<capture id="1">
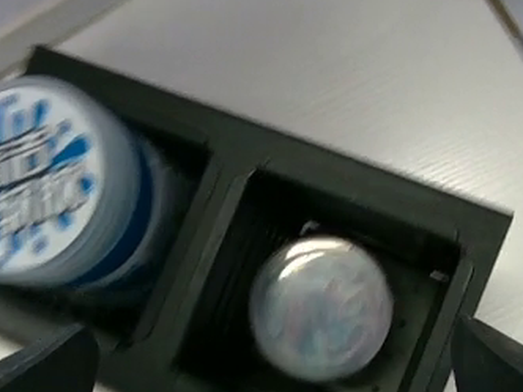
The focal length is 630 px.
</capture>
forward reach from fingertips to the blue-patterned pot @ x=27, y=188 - 2.2in.
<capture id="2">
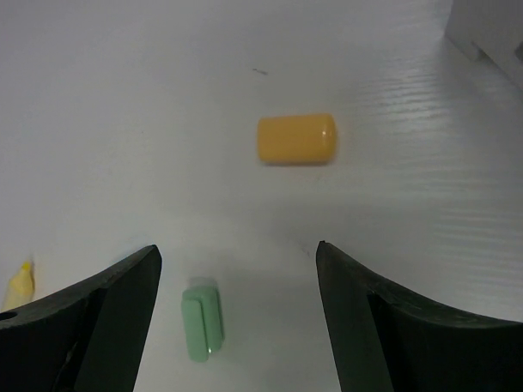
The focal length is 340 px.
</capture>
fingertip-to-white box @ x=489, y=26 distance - 5.0in.
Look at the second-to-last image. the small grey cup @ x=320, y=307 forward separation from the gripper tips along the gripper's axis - 1.5in.
